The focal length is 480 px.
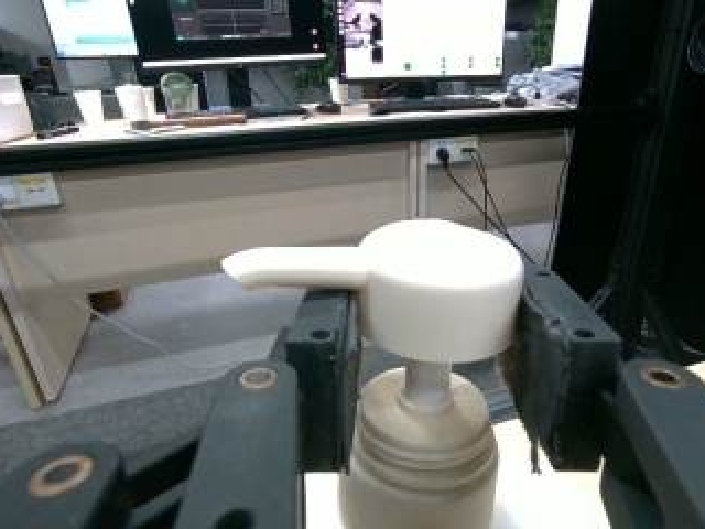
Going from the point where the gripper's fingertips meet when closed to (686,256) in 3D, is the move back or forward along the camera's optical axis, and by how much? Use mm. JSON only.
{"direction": "forward", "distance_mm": 1050}

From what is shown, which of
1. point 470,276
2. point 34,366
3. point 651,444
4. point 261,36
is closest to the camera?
point 651,444

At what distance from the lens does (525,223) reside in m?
1.67

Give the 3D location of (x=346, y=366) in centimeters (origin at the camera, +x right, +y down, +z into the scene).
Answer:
(-0.1, 1.7, 7.9)

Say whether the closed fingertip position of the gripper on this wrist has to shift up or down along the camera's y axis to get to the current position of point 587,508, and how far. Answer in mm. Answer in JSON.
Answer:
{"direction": "down", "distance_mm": 172}

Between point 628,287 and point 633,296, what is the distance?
32 mm

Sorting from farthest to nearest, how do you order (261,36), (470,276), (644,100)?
(261,36), (644,100), (470,276)

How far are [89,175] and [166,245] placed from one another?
0.854ft

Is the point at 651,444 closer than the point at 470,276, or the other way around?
the point at 651,444

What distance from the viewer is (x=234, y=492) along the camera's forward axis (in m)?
0.05

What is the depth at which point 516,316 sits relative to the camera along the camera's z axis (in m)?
0.09

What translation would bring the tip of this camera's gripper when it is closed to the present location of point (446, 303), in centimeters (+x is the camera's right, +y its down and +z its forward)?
(-0.3, -0.1, -3.1)

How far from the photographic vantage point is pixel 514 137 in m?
1.53

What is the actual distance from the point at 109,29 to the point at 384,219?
300.1 centimetres

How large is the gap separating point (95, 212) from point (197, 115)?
406 millimetres

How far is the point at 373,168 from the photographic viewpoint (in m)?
1.47

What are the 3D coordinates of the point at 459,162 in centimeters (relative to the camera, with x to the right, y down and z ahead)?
(33.9, -32.3, 148.8)

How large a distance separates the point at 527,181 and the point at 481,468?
1.66 m

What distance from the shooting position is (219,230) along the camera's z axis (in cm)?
142.6

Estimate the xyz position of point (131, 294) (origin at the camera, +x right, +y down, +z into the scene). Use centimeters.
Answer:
(-93.3, 12.6, 210.7)

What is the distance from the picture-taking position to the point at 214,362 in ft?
5.33

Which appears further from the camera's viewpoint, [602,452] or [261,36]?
[261,36]

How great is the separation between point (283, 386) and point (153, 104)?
175.0 cm

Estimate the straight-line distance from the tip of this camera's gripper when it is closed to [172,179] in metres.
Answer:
1.35

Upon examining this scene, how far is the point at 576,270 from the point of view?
1.31 m

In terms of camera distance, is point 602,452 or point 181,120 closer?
point 602,452

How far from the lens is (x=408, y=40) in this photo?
157.1 cm
